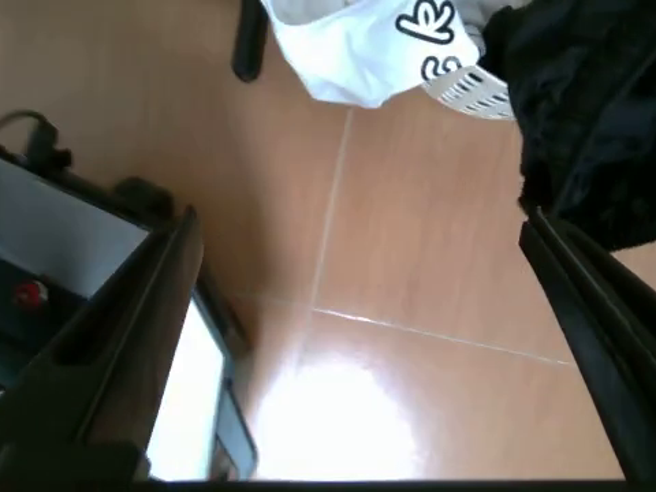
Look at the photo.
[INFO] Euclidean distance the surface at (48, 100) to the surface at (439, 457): 860 mm
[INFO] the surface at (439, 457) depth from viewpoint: 722 mm
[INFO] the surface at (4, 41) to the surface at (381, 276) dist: 713 mm
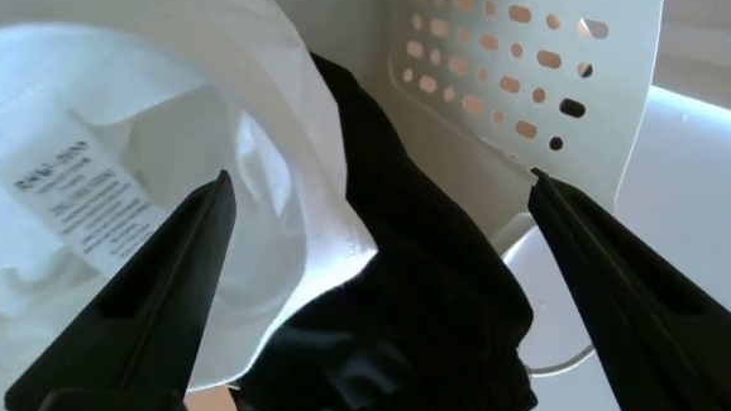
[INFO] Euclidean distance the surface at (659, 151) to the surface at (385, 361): 752 mm
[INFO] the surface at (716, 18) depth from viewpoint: 570 mm
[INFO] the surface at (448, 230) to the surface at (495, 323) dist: 62 mm
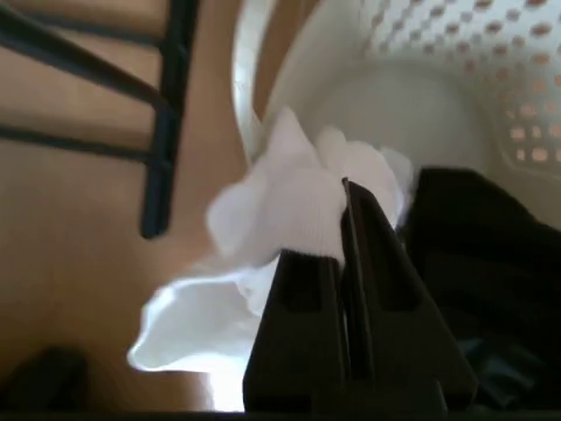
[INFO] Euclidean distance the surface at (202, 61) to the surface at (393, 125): 291 mm
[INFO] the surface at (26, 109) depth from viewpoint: 570 mm
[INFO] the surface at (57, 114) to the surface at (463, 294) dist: 582 mm
